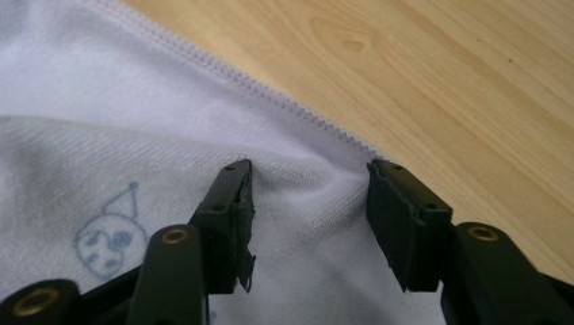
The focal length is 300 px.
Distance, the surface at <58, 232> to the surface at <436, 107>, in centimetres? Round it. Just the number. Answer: 15
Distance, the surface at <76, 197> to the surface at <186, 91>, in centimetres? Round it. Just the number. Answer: 5
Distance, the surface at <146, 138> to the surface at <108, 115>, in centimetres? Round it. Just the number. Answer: 2
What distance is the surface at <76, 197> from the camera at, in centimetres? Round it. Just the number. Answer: 9
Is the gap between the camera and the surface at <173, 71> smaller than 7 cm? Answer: no
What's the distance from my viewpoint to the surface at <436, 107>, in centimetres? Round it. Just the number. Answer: 13
